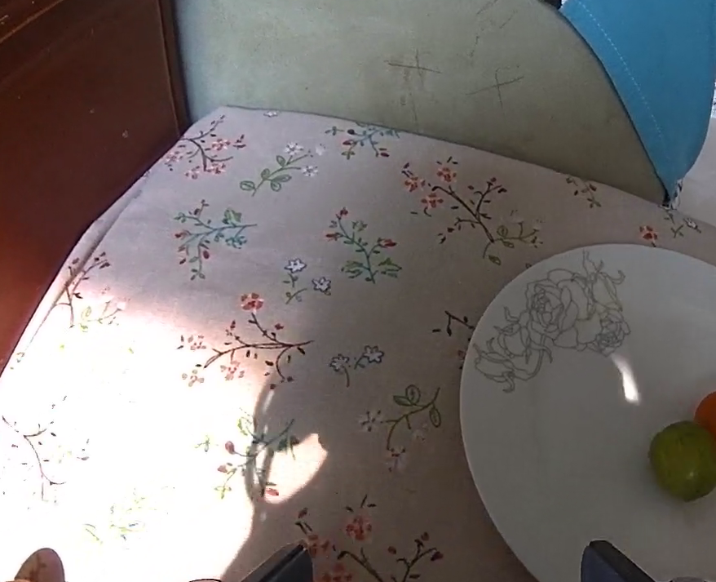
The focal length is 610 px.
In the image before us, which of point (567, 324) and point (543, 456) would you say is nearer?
point (543, 456)

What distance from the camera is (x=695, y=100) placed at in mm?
288

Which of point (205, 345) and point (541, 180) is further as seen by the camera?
point (541, 180)

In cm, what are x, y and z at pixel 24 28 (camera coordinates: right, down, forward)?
(-15.1, -12.3, 22.6)

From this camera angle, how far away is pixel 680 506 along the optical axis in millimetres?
218

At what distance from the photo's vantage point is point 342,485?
0.763 feet

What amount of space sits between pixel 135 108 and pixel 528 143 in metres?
0.232

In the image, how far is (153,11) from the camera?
0.319 metres

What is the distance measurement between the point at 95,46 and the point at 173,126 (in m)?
0.104

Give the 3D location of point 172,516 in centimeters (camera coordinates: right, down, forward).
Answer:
(-7.7, 8.6, 22.4)

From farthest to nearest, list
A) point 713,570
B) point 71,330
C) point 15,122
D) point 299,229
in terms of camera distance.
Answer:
point 299,229, point 71,330, point 15,122, point 713,570

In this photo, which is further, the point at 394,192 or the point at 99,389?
the point at 394,192

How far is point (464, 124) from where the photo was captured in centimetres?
35.2

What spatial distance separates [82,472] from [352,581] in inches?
4.94

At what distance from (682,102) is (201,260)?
0.268 meters

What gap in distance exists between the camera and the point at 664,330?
0.904 ft

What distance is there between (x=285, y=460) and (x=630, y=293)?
18.5 cm

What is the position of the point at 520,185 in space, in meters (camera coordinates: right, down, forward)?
(0.090, -0.062, 0.336)

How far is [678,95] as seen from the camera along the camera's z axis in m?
0.288

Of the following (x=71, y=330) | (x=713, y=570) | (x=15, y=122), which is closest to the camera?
(x=713, y=570)

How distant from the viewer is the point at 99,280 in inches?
11.75

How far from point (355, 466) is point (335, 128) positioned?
0.212 meters

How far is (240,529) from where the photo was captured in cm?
22.1
